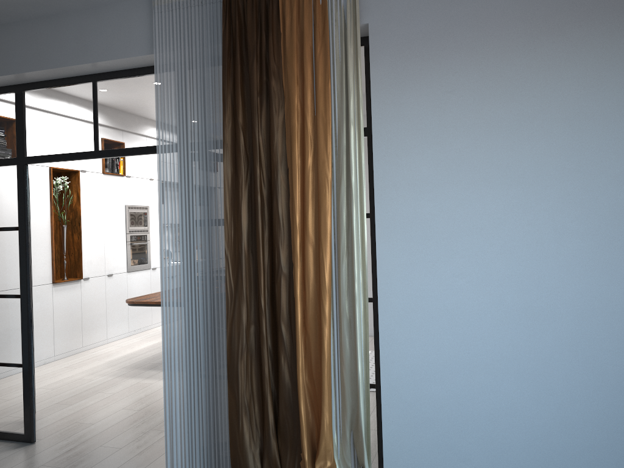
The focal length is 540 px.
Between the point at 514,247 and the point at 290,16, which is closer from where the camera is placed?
the point at 514,247

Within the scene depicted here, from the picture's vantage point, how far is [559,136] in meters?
2.77

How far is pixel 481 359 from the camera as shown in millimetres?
2886

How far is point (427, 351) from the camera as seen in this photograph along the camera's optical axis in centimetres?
297

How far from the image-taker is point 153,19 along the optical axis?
3.45 meters

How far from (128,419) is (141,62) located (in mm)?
2876

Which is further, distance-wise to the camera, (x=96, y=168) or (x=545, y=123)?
(x=96, y=168)

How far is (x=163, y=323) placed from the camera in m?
3.40

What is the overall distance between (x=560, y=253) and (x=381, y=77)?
1345 millimetres

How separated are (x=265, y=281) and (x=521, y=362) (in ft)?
4.79

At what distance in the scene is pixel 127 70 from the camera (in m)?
3.79

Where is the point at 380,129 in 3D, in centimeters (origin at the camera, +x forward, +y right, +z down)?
(305, 39, -51)

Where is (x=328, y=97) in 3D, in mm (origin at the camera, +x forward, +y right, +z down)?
(3051, 91, -689)

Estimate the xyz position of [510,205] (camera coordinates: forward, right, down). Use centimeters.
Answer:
(284, 105, -7)

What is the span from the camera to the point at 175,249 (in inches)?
134

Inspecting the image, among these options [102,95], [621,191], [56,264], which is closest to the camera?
[621,191]

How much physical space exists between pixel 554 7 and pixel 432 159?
98cm

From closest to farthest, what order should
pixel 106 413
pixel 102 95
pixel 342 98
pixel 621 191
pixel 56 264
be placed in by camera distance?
1. pixel 621 191
2. pixel 342 98
3. pixel 102 95
4. pixel 106 413
5. pixel 56 264

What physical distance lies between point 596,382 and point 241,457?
1930 mm

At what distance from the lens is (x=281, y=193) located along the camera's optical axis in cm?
312

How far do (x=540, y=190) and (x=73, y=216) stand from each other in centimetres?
614

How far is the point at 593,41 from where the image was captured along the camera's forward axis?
2725 millimetres
